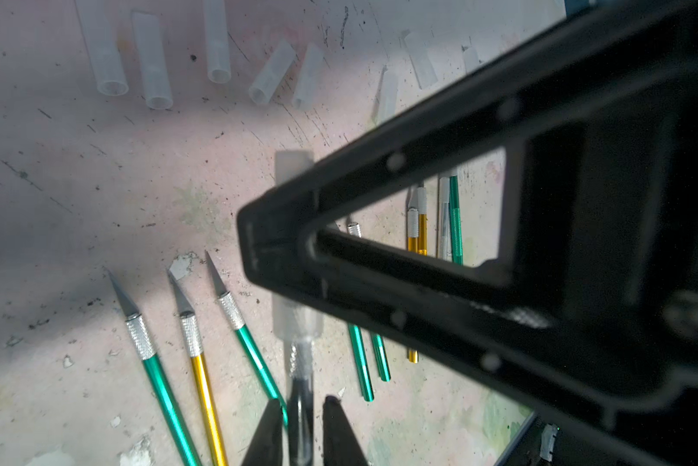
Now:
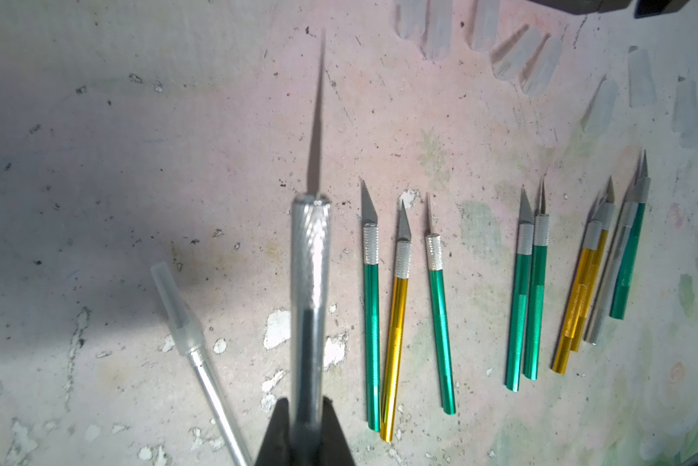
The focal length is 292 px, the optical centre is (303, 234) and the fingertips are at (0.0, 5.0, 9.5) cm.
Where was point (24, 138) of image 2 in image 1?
out of view
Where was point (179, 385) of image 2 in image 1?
out of view
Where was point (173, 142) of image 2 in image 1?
out of view
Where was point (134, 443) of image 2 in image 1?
out of view
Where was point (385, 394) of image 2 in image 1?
out of view
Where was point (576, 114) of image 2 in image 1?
[364, 112]
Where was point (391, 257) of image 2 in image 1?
[180, 335]
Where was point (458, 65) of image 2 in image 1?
[203, 103]
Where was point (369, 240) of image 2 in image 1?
[136, 334]
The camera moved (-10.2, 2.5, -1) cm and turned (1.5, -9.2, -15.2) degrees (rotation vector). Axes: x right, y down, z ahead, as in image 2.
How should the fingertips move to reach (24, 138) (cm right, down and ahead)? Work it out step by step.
Match in image 1: out of view, so can't triangulate
Depth by eye ≈ 11.2 cm
Right of the camera ≈ -10.7 cm
Down from the camera ≈ -3.5 cm
From the fingertips = (right, down, depth) - fingertips = (-10.7, -3.5, 11.2) - (0.0, 5.0, 9.5) = (-10.7, -8.5, 1.7) cm
If I closed now, would that point be between the fingertips? no
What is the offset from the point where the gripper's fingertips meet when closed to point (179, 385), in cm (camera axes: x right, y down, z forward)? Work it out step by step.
Match in image 1: out of view, so can't triangulate
Depth by eye ≈ 13.8 cm
Right of the camera ≈ -5.8 cm
Down from the camera ≈ 6.6 cm
From the fingertips = (right, down, depth) - fingertips = (-5.8, 6.6, 13.8) - (0.0, 5.0, 9.5) = (-5.8, 1.6, 4.3) cm
If I closed now, would that point be between the fingertips? no
